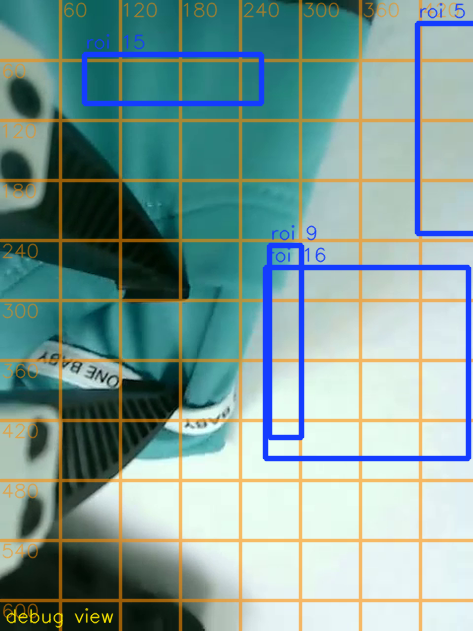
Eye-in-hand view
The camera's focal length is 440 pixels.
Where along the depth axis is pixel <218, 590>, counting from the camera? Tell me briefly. 0.136 m or so.
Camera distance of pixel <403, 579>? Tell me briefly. Approximately 0.124 m.
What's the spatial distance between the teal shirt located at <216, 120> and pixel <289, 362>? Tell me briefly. approx 0.070 m
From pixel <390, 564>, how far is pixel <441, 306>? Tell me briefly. 0.072 m or so.
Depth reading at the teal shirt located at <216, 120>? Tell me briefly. About 0.123 m.
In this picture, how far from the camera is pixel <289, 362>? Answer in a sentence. That's 0.126 m.
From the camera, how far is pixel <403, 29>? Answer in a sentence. Pixel <403, 29> sits about 0.112 m away.
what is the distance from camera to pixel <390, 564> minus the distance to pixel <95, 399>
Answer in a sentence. It's 0.031 m farther away.
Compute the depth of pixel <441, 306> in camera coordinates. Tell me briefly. 0.115 m.
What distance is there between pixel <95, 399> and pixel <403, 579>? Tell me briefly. Straight line: 0.098 m.
